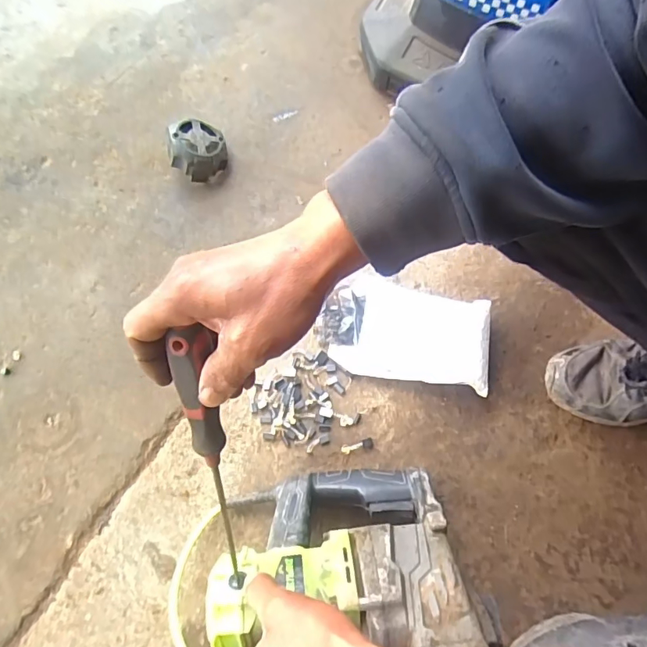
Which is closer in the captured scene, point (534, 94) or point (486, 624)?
point (534, 94)

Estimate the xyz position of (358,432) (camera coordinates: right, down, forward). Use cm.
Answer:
(4.4, 13.9, 59.3)

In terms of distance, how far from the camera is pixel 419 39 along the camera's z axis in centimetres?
71.8

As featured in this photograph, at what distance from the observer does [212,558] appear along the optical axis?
544mm

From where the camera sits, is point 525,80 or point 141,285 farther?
point 141,285

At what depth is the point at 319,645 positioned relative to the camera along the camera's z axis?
0.334 metres

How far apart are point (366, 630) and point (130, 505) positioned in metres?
0.321

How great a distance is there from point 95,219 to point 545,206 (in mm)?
628

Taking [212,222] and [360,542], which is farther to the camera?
[212,222]

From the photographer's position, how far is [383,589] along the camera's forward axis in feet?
1.325

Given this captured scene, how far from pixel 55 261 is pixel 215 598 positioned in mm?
497

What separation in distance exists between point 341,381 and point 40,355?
40.1cm

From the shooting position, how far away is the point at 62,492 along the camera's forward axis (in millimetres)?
566

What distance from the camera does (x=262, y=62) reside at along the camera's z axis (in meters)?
0.779

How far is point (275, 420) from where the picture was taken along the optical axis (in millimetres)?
591

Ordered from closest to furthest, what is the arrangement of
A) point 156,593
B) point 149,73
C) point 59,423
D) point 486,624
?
point 486,624 < point 156,593 < point 59,423 < point 149,73

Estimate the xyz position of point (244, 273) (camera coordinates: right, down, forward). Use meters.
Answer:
(-0.047, -0.029, 0.274)

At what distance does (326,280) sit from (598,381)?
450 millimetres

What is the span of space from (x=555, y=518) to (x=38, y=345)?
693 mm

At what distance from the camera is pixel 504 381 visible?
24.25 inches

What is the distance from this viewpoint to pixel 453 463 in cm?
58.2

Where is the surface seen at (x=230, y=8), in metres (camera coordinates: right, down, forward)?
(-0.162, -0.550, 0.816)

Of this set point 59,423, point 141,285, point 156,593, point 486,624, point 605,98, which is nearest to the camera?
point 605,98
